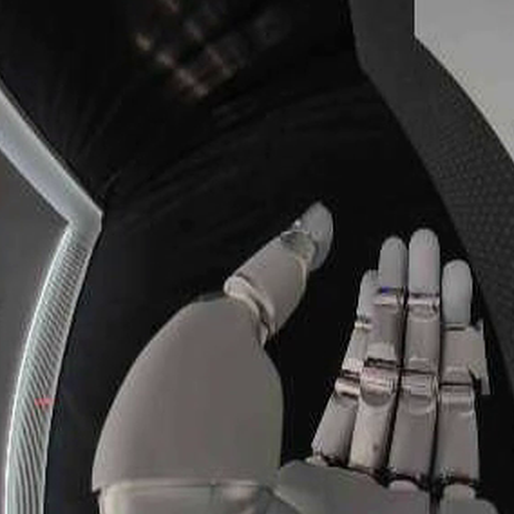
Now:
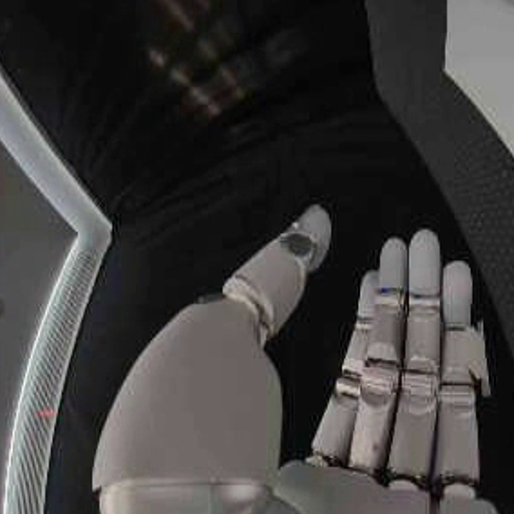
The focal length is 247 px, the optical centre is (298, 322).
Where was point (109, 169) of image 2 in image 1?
[98, 155]
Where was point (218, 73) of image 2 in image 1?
[204, 53]
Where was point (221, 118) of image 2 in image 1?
[209, 99]
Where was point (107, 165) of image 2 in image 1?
[96, 152]
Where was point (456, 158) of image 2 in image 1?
[432, 126]
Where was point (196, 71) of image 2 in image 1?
[182, 53]
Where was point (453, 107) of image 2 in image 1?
[427, 78]
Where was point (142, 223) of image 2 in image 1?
[132, 207]
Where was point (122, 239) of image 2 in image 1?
[112, 224]
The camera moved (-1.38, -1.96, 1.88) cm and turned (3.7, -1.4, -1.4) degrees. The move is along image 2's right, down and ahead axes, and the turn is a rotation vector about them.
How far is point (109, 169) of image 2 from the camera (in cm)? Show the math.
In image 1: (98, 155)
Lens distortion: too large to triangulate
Depth ≈ 125.7 cm
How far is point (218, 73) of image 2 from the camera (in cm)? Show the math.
In image 1: (204, 53)
Lens distortion: too large to triangulate
Depth ≈ 92.0 cm
